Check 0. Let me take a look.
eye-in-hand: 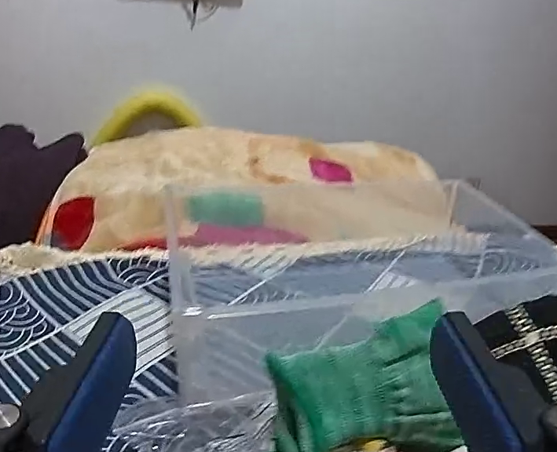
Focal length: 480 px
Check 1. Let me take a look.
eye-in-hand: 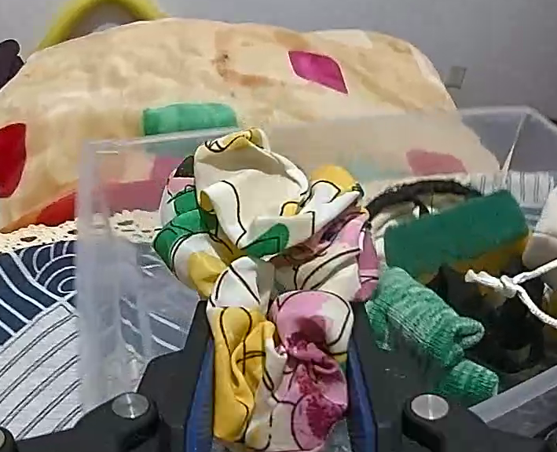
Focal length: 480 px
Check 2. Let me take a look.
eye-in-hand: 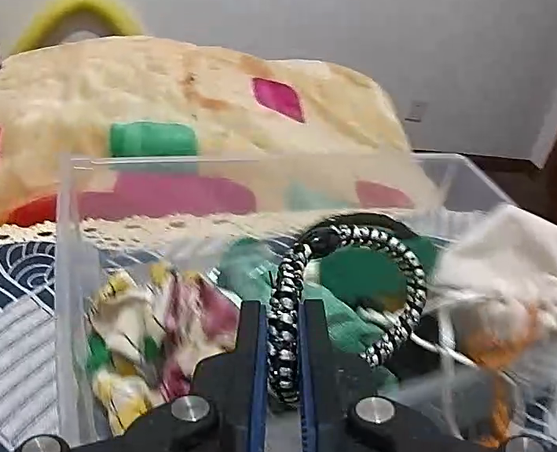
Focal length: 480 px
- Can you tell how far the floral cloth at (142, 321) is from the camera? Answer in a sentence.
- The camera is 0.6 feet from the floral cloth at (142, 321).
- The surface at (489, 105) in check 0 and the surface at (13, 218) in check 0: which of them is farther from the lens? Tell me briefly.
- The surface at (489, 105) in check 0, I'd say.
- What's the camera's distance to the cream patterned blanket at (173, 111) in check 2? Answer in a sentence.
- I'd estimate 2.0 feet.
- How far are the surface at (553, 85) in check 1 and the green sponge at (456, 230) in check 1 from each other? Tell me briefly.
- 7.2 feet or so.
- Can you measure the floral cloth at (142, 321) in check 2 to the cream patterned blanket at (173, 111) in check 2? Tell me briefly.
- Somewhere around 1.6 feet.
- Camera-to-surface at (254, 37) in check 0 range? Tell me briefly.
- Roughly 4.9 feet.
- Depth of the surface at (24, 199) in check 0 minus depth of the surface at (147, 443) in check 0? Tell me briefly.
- Estimated 1.5 feet.
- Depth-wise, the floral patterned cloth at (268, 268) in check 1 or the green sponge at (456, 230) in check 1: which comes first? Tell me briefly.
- Looks like the floral patterned cloth.
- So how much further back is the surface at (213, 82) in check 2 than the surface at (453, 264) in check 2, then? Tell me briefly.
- 1.6 feet.
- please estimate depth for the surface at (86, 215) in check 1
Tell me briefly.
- 0.5 feet from the camera.
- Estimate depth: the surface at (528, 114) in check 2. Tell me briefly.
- Close to 6.8 feet.
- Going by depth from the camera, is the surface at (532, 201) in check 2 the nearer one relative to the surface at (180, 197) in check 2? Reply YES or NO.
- NO
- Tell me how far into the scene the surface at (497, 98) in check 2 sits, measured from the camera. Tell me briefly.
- 6.4 feet.
